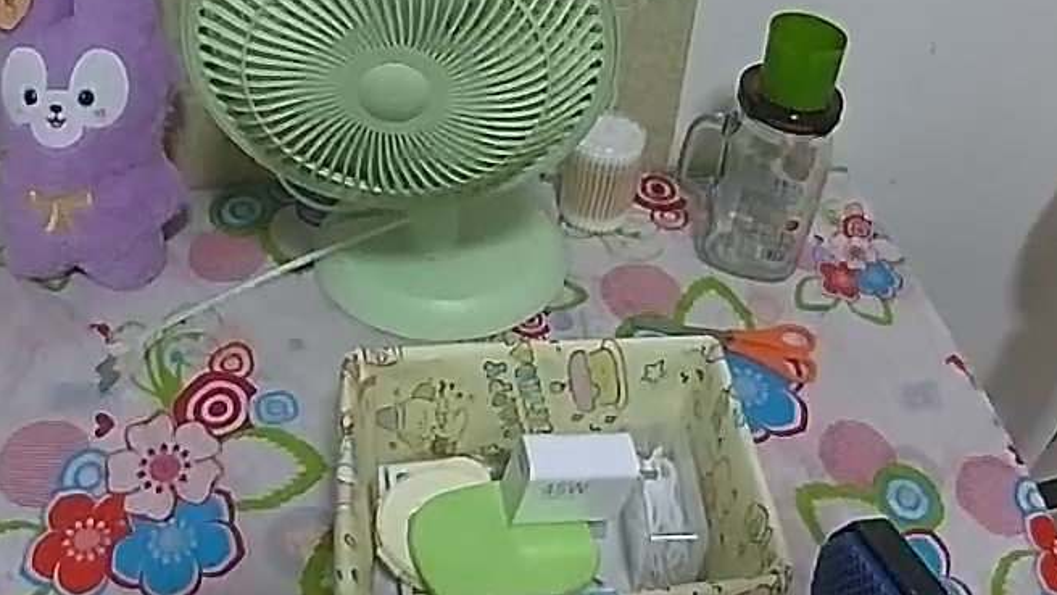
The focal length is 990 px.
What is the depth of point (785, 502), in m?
0.525
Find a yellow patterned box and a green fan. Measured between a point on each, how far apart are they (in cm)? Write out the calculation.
Yellow patterned box: at (405, 399), depth ≈ 50.6 cm
Green fan: at (405, 13), depth ≈ 43.7 cm
Difference in the image plane ≈ 18.4 cm
Depth difference = 50.6 - 43.7 = 6.9 cm
Straight-line distance = √(difference in the image plane² + depth difference²) = √(18.4² + 6.9²) = 19.7 cm
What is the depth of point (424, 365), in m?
0.494
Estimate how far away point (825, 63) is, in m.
0.569
